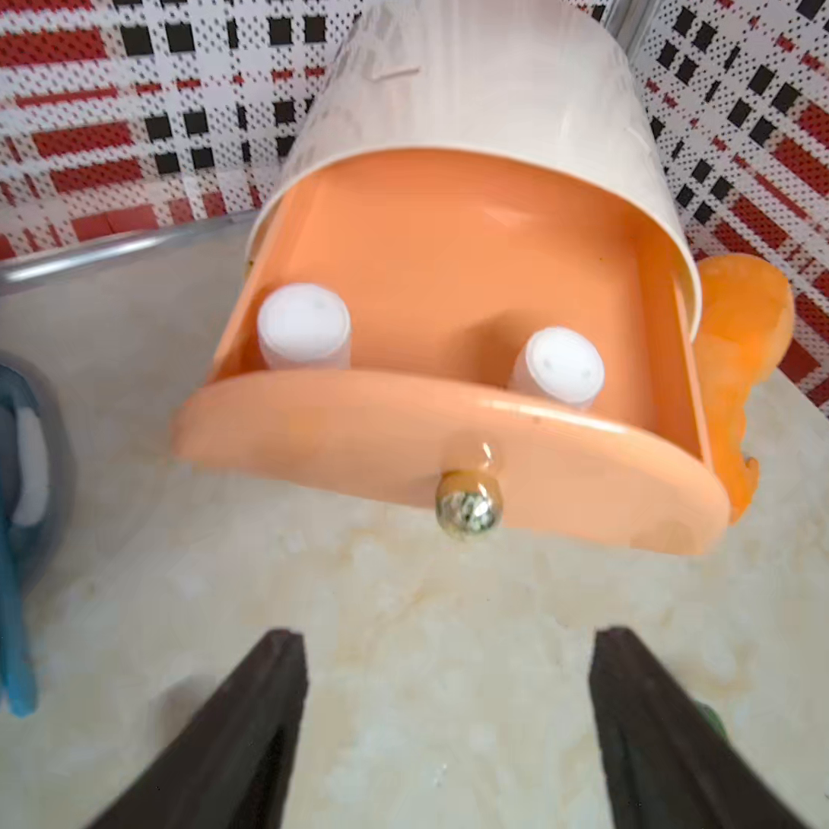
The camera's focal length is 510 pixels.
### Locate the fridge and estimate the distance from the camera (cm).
Fridge not found.

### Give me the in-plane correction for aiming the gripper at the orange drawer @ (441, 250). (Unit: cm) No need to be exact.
left 0 / up 2

